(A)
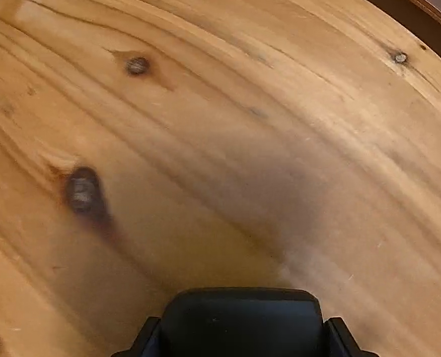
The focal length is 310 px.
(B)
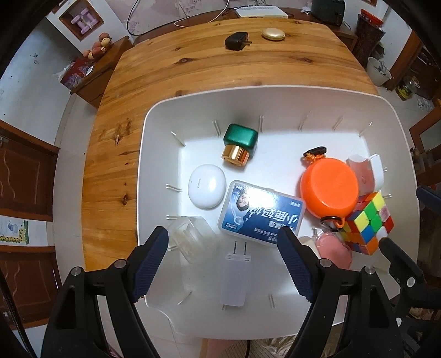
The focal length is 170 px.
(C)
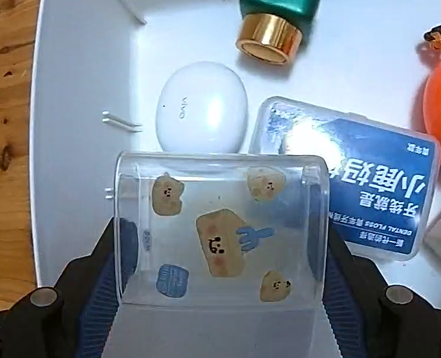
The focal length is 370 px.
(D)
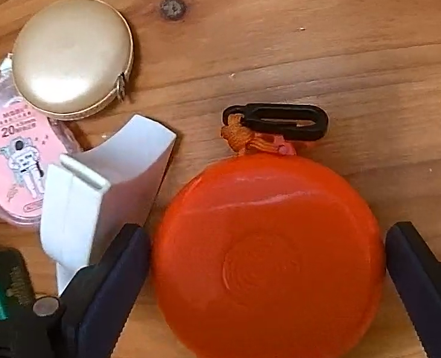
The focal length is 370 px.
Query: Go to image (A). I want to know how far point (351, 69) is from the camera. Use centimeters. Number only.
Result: 14.9
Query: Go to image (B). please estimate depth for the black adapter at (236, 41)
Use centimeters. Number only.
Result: 24.6
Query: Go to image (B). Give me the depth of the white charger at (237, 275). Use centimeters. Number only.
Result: 15.3
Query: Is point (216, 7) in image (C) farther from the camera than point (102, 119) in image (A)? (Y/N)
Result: Y.
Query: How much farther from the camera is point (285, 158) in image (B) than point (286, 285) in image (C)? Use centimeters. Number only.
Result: 11.2
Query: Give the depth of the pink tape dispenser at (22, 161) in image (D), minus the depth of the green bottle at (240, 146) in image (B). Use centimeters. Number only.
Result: -5.4
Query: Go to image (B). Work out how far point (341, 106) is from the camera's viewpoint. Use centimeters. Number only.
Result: 15.2
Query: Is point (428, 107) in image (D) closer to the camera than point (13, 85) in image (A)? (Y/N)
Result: Y.
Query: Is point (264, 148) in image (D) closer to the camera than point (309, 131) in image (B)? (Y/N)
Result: Y.
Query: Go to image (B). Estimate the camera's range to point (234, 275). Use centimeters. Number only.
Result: 15.4
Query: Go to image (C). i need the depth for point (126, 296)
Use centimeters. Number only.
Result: 9.7
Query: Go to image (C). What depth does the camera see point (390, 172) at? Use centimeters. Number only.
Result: 14.6
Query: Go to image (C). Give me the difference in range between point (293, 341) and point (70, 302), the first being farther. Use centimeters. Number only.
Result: 6.2
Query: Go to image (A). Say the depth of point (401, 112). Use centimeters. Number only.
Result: 14.3
